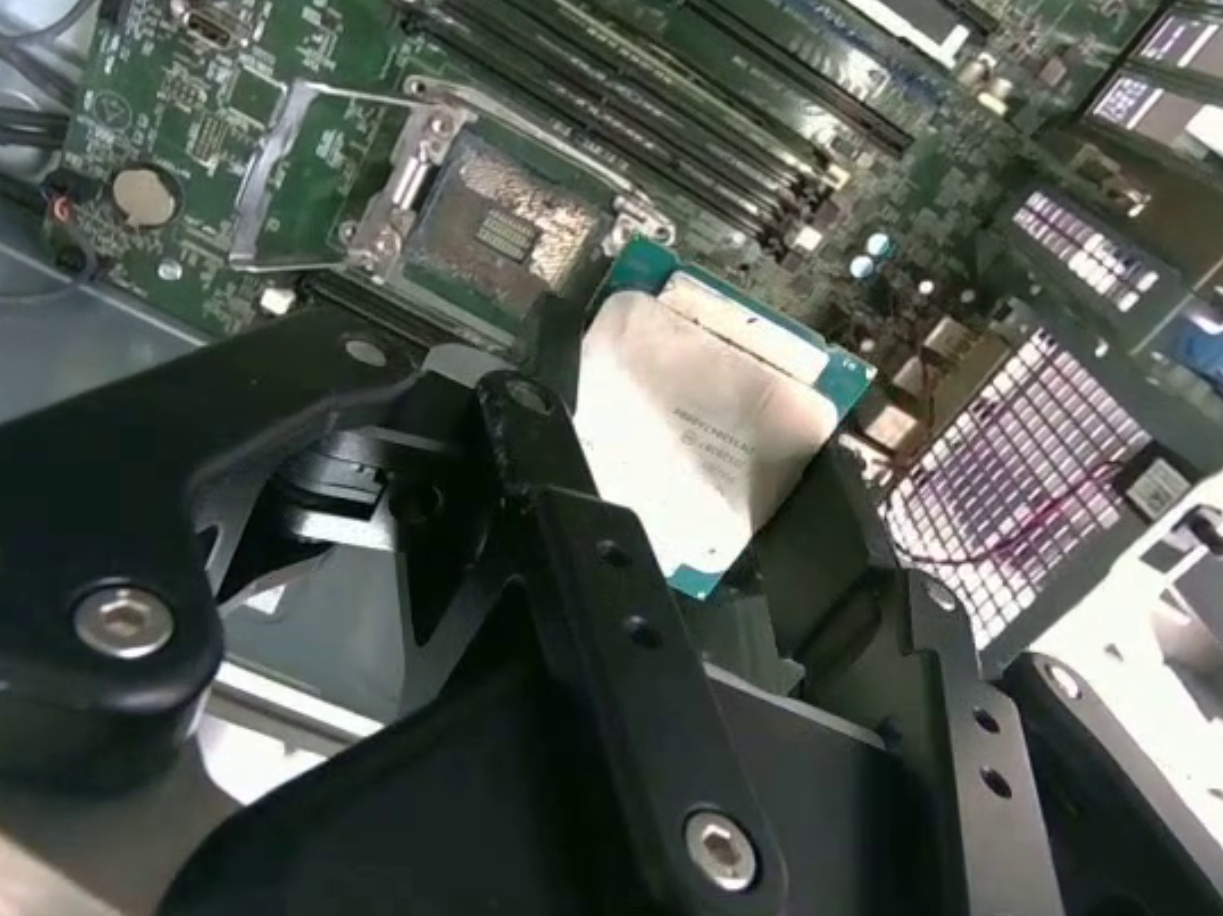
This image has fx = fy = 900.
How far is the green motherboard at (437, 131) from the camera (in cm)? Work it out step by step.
Physical span ≈ 32.6 cm
Endpoints: (71, 131), (1037, 131)
Span in pixels = 1037 - 71 = 966 px
Depth = focal length * physical span / span in pixels = 900 * 32.6 / 966 = 30.4 cm
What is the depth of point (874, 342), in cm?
33.1
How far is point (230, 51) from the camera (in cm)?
28.8
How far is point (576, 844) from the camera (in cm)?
6.8
